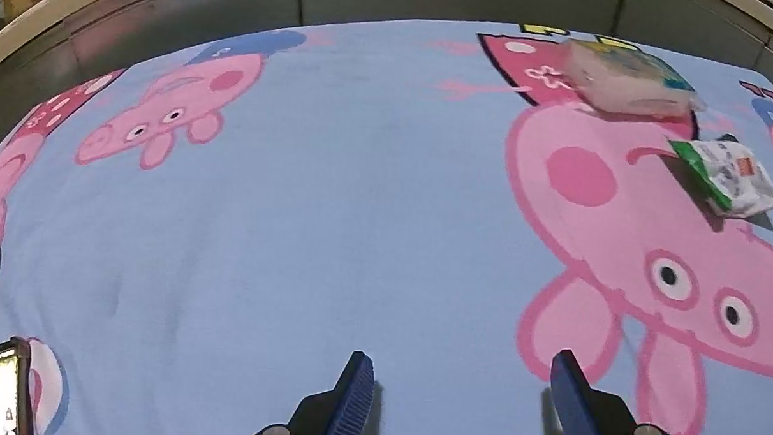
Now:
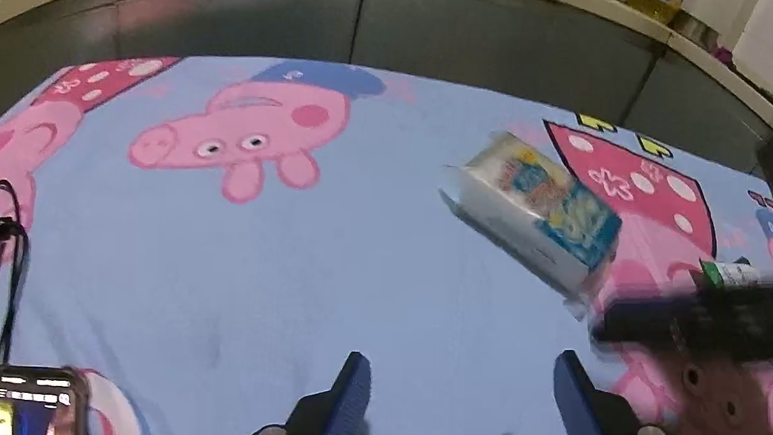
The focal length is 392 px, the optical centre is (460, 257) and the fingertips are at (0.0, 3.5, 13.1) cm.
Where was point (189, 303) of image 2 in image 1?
[103, 263]
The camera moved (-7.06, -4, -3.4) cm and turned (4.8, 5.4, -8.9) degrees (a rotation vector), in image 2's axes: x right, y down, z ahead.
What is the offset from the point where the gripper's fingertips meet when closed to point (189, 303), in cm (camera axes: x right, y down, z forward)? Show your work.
In image 1: (103, 263)
Lens distortion: too large to triangulate
Depth by eye ~ 16.2 cm
Right of the camera ~ -13.7 cm
Down from the camera ~ 2.3 cm
From the fingertips = (right, down, depth) - fingertips = (-13.7, 2.3, 16.2) - (0.0, 3.5, 13.1) = (-13.7, -1.2, 3.1) cm
Between the fingers? no
